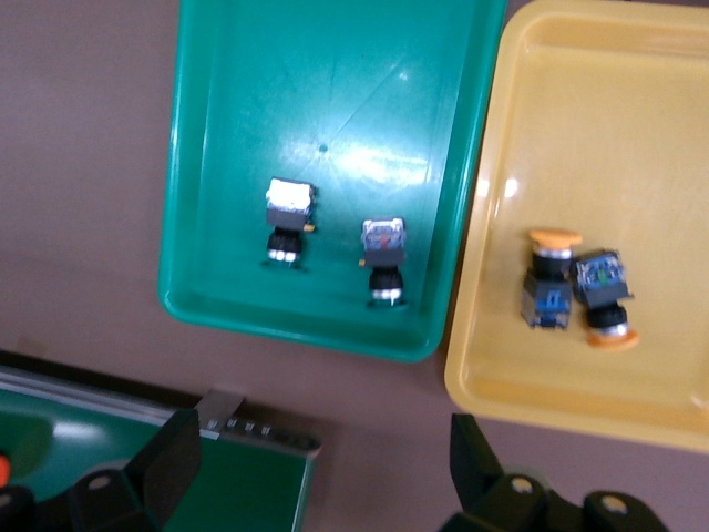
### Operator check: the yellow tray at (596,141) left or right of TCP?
Looks like right.

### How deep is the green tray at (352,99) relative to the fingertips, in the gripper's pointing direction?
Around 21.8cm to go.

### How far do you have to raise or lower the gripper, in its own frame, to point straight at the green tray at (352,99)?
Go 17.8cm up.

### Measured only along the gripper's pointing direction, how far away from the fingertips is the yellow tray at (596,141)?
Still 20.0cm.

